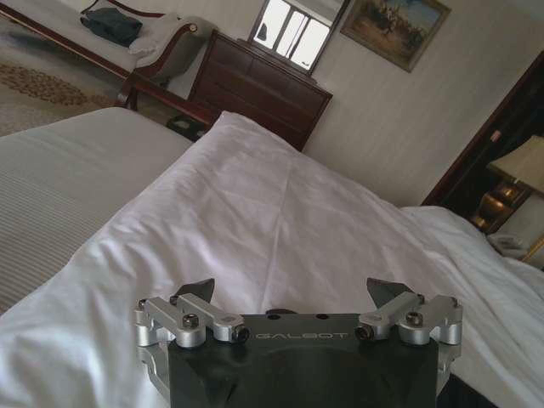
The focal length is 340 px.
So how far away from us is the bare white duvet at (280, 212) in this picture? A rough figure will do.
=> 93 centimetres.
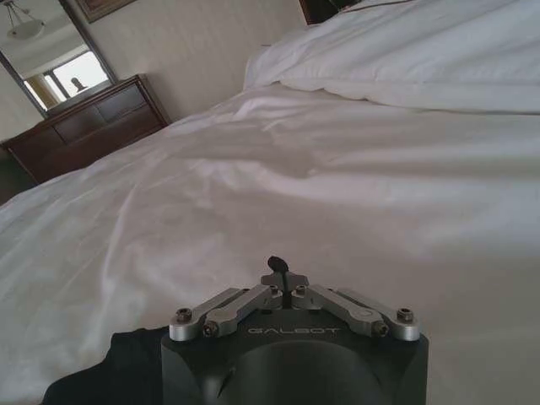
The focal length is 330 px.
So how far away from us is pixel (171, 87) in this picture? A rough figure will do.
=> 303 centimetres.
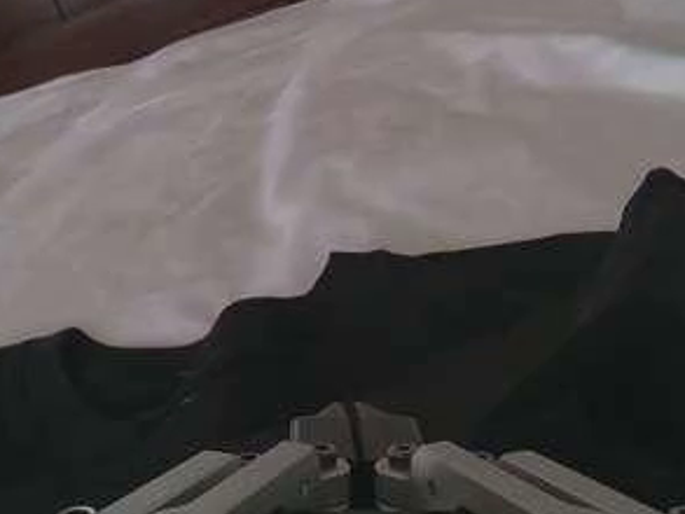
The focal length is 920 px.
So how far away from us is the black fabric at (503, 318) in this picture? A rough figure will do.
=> 37 centimetres.
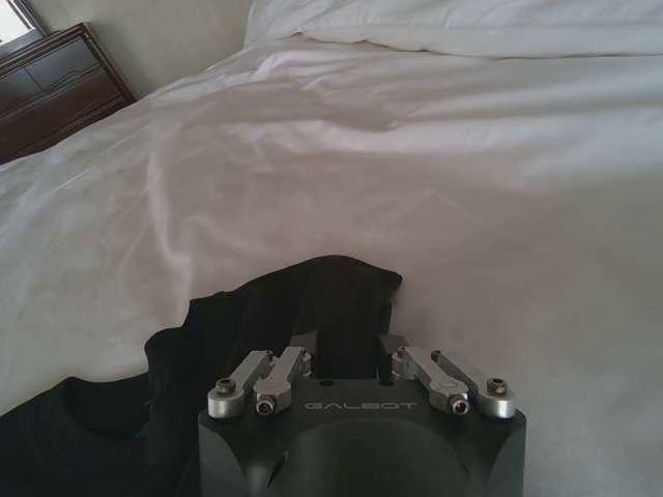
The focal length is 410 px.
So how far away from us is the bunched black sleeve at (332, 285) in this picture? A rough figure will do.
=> 26 centimetres.
